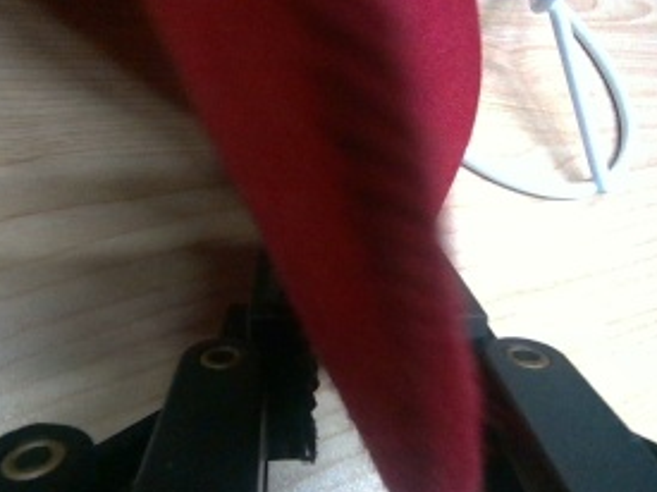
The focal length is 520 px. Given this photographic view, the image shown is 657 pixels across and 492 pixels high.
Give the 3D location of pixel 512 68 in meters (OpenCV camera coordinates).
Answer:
(0.074, -0.072, 0.215)

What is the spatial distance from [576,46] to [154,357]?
23.4cm

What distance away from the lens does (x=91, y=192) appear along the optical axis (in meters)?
0.11

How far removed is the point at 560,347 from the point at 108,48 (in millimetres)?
151

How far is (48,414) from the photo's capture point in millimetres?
90

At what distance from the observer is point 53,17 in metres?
0.13

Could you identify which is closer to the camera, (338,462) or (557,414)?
(557,414)

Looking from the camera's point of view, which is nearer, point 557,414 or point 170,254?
point 557,414

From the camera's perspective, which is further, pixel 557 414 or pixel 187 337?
pixel 187 337

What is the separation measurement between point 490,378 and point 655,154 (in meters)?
0.21

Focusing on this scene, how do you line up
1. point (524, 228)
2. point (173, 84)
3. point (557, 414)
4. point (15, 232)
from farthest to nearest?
1. point (524, 228)
2. point (173, 84)
3. point (15, 232)
4. point (557, 414)

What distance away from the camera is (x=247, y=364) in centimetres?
7.1

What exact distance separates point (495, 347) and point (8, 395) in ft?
0.28

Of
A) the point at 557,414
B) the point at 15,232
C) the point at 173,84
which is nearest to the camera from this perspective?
the point at 557,414

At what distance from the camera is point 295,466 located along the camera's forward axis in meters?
0.10

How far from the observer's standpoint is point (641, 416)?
0.16m

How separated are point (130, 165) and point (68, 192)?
0.02 m

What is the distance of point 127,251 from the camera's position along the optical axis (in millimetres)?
111

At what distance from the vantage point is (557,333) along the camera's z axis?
0.515 feet

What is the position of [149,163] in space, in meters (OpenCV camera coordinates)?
(-0.043, -0.020, 0.123)

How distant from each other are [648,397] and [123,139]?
16.8cm

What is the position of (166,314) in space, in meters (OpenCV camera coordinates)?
(-0.035, 0.015, 0.108)

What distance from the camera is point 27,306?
9.7 centimetres
